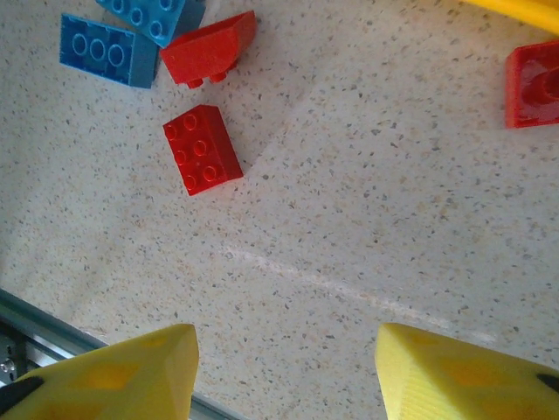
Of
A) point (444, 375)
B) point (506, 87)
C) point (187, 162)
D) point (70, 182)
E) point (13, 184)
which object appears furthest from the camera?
point (13, 184)

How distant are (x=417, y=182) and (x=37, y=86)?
0.986 ft

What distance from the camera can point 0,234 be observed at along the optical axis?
1.115ft

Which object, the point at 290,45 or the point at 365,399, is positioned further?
the point at 365,399

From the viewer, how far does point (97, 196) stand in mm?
276

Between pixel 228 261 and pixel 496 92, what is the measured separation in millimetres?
183

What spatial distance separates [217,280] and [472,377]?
7.76 inches

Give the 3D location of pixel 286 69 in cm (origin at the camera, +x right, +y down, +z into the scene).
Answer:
(0.3, -8.2, 19.5)

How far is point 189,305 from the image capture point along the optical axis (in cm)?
26.2

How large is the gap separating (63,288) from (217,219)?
0.193 metres

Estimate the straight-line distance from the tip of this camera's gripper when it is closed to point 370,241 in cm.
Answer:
11.8

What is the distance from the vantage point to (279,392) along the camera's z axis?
24.7 centimetres

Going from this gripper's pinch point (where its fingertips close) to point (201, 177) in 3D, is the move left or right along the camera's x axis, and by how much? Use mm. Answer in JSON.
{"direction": "left", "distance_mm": 50}

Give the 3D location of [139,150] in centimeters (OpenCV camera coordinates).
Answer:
(-10.3, -4.6, 24.9)

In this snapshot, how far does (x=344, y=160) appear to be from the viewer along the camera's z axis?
7.63 inches

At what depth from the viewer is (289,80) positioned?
196 millimetres

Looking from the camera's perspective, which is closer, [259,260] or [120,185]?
[259,260]

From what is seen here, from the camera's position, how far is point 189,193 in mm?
217

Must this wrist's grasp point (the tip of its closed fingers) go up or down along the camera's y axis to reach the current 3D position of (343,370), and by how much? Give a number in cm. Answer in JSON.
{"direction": "down", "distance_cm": 6.8}

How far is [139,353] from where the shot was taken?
0.073 meters

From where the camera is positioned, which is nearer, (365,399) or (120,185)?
(365,399)

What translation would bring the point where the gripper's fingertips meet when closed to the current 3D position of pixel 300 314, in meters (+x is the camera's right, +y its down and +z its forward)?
(0.011, 0.032, 0.134)

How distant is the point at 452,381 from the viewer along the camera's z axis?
0.062m

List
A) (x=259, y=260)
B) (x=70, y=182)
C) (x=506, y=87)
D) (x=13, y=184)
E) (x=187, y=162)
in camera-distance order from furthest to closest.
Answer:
(x=13, y=184) > (x=70, y=182) > (x=259, y=260) > (x=187, y=162) > (x=506, y=87)

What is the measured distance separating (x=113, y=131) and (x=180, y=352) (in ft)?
0.732

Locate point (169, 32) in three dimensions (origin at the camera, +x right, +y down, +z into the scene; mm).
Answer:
(-65, -105, 197)

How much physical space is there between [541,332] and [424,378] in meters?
0.157
